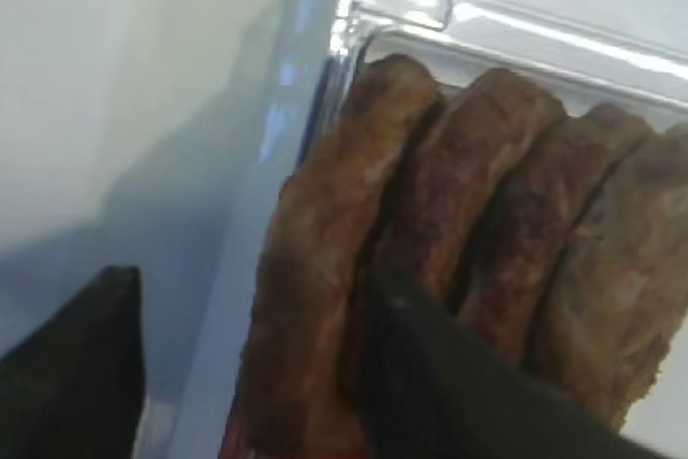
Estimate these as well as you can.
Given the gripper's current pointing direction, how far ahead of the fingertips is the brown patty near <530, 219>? Around 4.5cm to go.
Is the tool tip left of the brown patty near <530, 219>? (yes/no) yes
